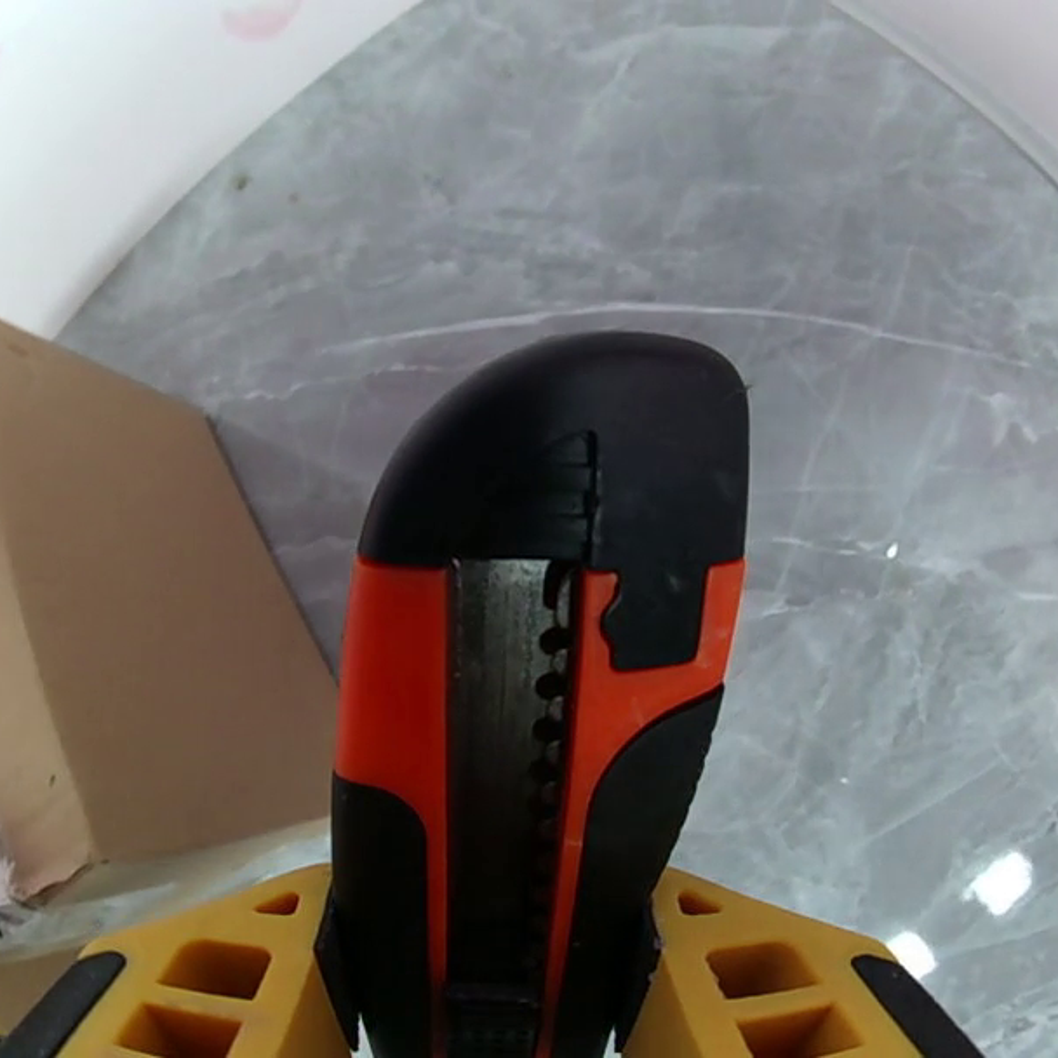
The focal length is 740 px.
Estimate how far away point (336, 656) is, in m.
0.326
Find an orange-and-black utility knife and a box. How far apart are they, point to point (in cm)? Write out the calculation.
Orange-and-black utility knife: at (545, 592), depth ≈ 6.5 cm
Box: at (105, 677), depth ≈ 19.7 cm
Gap across the image ≈ 12.6 cm
Depth gap = 19.7 - 6.5 = 13.2 cm
Total distance = √(gap across the image² + depth gap²) = √(12.6² + 13.2²) = 18.2 cm
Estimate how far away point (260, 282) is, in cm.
39.2
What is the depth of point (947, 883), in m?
0.210
